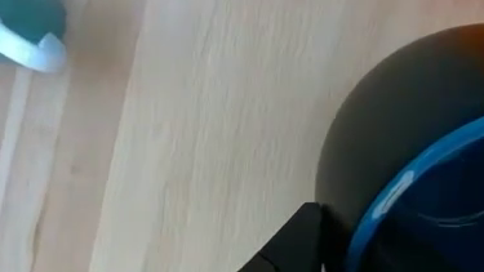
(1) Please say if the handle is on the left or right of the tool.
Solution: Left.
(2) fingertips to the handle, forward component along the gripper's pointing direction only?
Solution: About 17.2 cm.
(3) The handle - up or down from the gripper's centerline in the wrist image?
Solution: Up.
